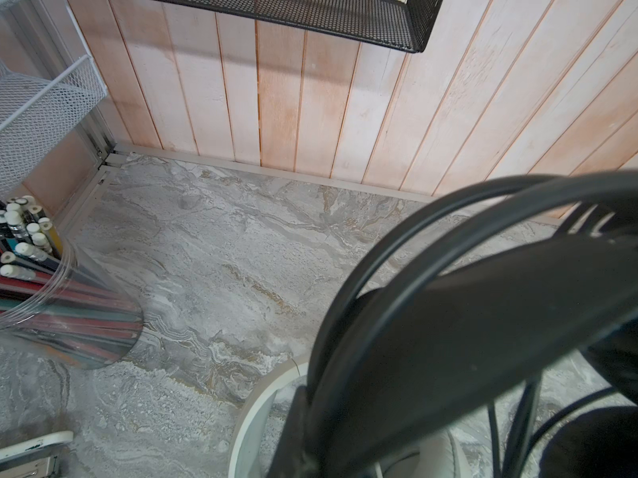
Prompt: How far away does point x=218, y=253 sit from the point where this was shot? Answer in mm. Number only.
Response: 391

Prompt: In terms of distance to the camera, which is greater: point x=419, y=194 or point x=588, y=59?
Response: point x=419, y=194

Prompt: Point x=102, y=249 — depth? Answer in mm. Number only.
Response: 371

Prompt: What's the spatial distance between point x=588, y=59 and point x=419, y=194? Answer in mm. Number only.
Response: 267

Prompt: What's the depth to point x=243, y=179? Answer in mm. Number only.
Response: 473

